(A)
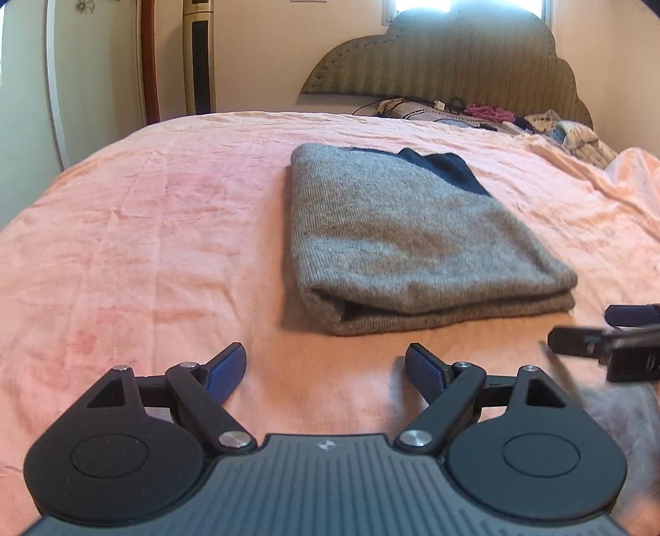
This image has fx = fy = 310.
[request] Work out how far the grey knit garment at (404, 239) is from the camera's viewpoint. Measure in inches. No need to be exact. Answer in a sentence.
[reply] The grey knit garment at (404, 239) appears at a camera distance of 8 inches.
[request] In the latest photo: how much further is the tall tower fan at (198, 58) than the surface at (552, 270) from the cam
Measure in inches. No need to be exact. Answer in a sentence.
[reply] The distance from the camera to the tall tower fan at (198, 58) minus the distance to the surface at (552, 270) comes out to 30 inches.
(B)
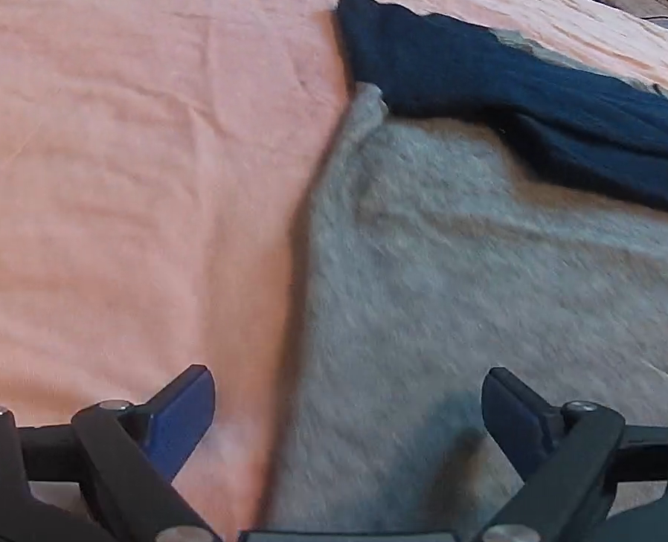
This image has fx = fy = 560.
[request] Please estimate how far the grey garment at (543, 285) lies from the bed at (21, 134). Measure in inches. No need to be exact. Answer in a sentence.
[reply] The distance separating the grey garment at (543, 285) and the bed at (21, 134) is roughly 9 inches.
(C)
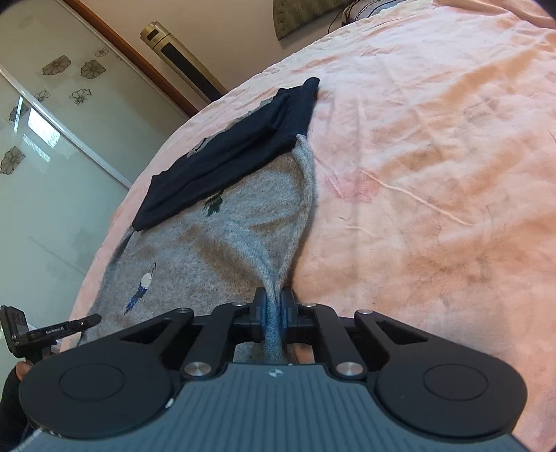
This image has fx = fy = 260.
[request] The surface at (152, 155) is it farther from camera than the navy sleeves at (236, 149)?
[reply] Yes.
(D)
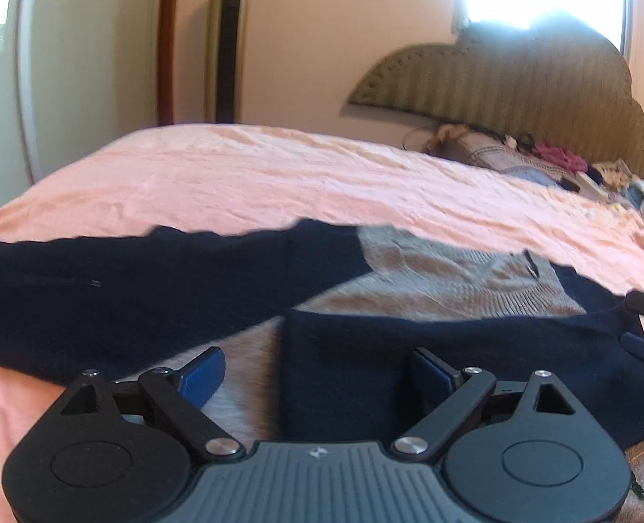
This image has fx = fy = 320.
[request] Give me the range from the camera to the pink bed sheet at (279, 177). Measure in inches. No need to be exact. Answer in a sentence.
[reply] From the look of it, the pink bed sheet at (279, 177) is 12 inches from the camera.
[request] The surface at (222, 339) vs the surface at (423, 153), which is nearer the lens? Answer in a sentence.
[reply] Weighing the surface at (222, 339) against the surface at (423, 153) for camera distance, the nearer is the surface at (222, 339).
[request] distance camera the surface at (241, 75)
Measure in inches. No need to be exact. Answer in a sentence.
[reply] The surface at (241, 75) sits 37 inches from the camera.
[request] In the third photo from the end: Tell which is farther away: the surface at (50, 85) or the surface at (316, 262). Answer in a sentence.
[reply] Comparing the surface at (316, 262) and the surface at (50, 85), the more distant object is the surface at (50, 85).
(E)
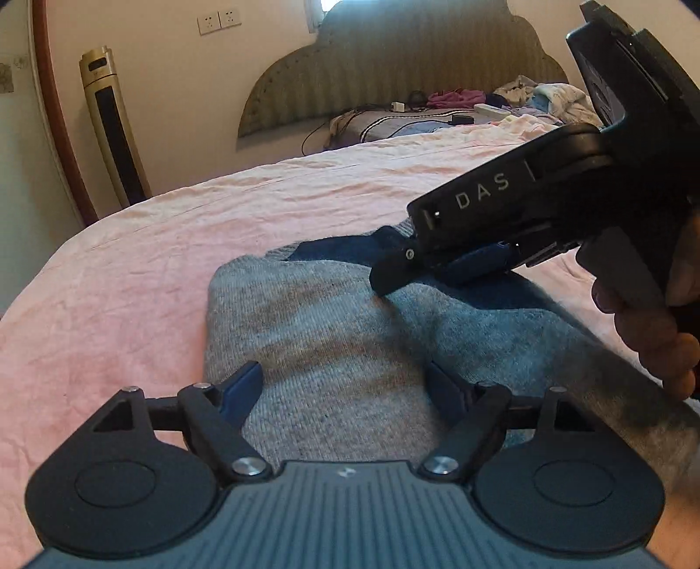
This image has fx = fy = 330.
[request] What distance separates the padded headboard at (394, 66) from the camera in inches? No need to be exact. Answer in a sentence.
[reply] The depth of the padded headboard at (394, 66) is 47 inches.
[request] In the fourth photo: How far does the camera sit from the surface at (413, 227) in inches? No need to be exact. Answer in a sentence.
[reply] The surface at (413, 227) sits 10 inches from the camera.
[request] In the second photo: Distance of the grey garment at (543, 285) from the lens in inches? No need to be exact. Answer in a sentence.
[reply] The camera sees the grey garment at (543, 285) at a depth of 8 inches.
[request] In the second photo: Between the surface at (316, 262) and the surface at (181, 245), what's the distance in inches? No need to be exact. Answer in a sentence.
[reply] Measured in 3D, the distance from the surface at (316, 262) to the surface at (181, 245) is 2 inches.
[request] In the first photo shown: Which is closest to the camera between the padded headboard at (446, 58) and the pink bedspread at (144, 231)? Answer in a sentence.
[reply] Out of the padded headboard at (446, 58) and the pink bedspread at (144, 231), closest to the camera is the pink bedspread.
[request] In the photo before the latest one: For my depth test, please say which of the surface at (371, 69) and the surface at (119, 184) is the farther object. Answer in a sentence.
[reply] Between the surface at (371, 69) and the surface at (119, 184), the more distant from the lens is the surface at (371, 69).
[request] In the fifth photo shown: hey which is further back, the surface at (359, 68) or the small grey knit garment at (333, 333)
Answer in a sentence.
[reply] Depth comparison of the surface at (359, 68) and the small grey knit garment at (333, 333): the farther is the surface at (359, 68).
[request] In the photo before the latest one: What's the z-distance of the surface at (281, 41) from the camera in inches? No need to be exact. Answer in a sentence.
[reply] The camera's distance to the surface at (281, 41) comes out to 40 inches.
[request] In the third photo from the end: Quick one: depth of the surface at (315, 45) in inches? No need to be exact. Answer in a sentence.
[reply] The surface at (315, 45) lies at roughly 21 inches from the camera.
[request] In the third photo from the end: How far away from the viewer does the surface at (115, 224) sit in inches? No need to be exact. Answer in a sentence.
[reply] The depth of the surface at (115, 224) is 25 inches.
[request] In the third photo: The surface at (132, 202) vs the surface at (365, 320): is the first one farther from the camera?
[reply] Yes.
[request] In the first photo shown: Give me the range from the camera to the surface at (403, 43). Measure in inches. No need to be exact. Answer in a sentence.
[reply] The camera sees the surface at (403, 43) at a depth of 46 inches.
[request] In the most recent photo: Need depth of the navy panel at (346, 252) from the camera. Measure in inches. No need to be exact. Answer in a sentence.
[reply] From the look of it, the navy panel at (346, 252) is 9 inches from the camera.
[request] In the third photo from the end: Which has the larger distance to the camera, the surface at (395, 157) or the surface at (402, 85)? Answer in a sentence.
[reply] Comparing the surface at (395, 157) with the surface at (402, 85), the object at greater depth is the surface at (402, 85).
